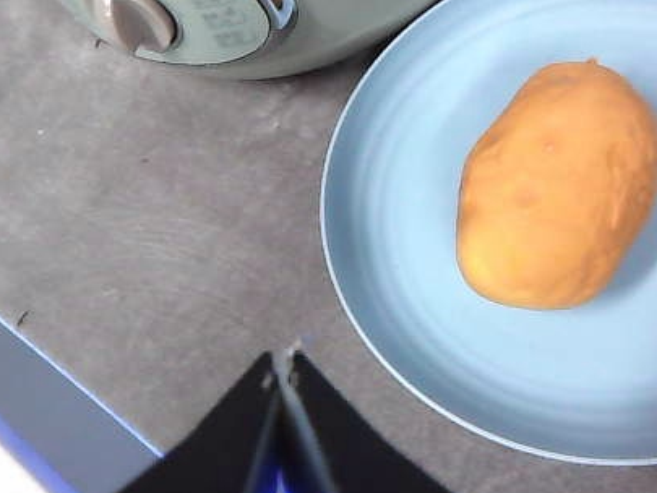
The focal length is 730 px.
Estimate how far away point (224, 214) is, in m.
0.35
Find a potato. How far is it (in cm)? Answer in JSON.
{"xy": [558, 182], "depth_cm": 23.5}
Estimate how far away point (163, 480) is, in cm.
8.6
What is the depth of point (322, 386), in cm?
11.5
